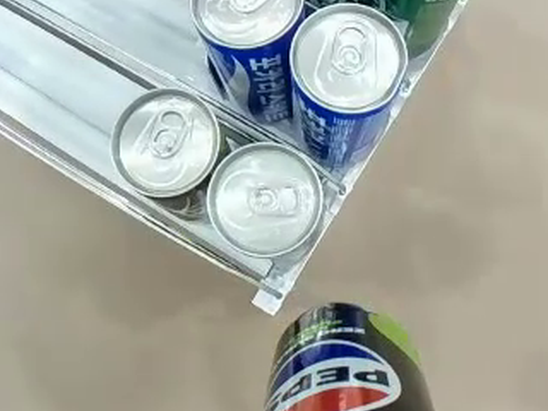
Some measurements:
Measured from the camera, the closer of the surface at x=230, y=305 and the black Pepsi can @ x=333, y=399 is the black Pepsi can @ x=333, y=399.
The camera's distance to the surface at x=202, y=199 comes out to 12 in.
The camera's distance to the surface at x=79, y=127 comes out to 16 in.
